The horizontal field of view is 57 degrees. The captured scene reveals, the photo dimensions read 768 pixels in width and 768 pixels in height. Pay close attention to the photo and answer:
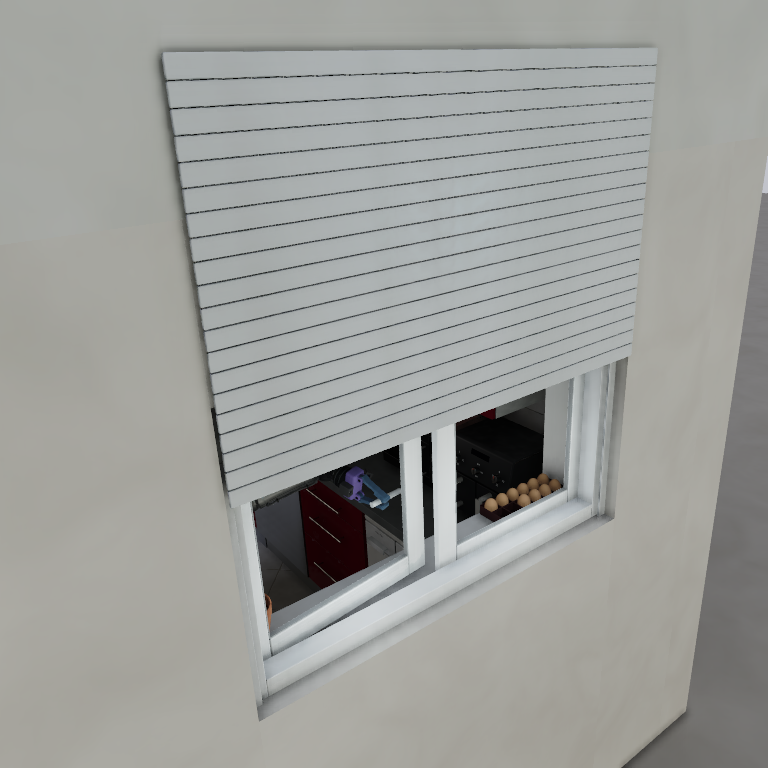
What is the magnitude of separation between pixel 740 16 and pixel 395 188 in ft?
4.072

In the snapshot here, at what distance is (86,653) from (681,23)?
6.417 ft

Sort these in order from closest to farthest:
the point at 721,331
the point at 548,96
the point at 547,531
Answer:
the point at 548,96
the point at 547,531
the point at 721,331

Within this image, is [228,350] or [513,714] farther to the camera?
[513,714]

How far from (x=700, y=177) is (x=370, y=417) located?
4.079 ft

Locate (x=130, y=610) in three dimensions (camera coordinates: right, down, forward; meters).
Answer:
(-0.468, 0.418, 1.309)

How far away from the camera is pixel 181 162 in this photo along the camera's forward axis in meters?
1.139

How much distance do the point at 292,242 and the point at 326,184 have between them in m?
0.124

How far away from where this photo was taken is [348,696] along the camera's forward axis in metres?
1.733

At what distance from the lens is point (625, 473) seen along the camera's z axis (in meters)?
2.215

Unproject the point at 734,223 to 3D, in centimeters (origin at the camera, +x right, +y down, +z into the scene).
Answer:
(108.2, -49.6, 218.9)

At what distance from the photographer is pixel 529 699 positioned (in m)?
2.248

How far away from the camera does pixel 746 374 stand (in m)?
6.476

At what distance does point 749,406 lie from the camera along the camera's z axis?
5.843 metres

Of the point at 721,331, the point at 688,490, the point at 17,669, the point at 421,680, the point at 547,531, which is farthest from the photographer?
the point at 688,490

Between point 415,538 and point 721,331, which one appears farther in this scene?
point 721,331

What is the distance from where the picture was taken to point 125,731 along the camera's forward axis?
1.376m

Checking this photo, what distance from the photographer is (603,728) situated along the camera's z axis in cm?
262.1

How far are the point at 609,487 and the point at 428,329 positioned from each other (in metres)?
1.029

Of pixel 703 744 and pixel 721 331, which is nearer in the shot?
pixel 721 331

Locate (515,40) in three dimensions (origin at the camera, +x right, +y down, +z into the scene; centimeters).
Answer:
(27.4, -71.5, 147.7)

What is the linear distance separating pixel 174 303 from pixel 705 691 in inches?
119.41

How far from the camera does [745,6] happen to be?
1.916 metres
